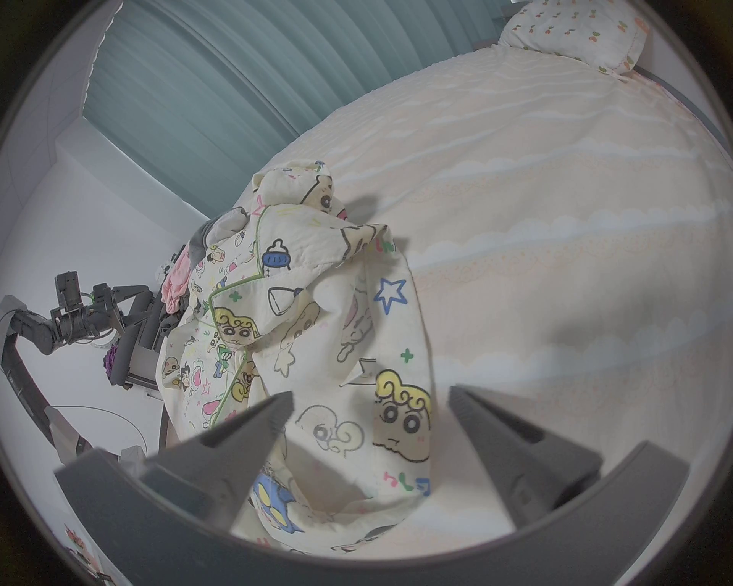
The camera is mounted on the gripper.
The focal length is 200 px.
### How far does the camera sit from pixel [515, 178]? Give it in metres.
0.114m

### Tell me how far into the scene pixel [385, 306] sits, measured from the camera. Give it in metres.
0.122m

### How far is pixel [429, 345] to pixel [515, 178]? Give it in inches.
5.5in

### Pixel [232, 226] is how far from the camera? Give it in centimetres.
44.3cm

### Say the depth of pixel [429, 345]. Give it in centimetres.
10.6cm

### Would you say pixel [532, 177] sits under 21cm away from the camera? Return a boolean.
true

